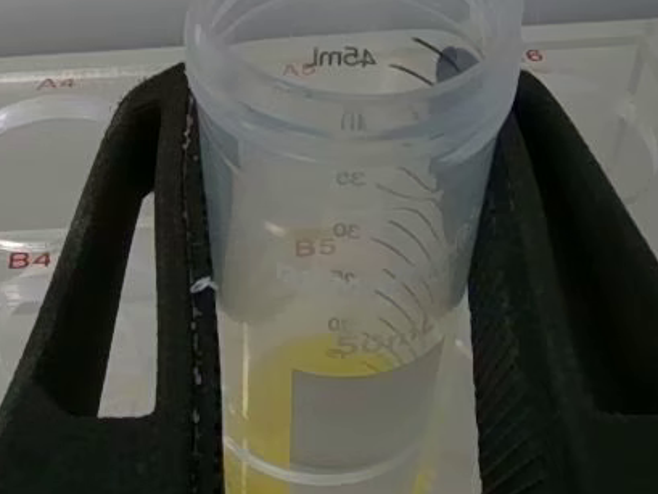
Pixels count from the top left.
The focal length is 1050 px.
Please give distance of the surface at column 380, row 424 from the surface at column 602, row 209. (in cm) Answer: 4.8 cm
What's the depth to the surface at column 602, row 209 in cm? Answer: 12.2 cm
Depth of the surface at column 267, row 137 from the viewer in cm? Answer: 11.9 cm
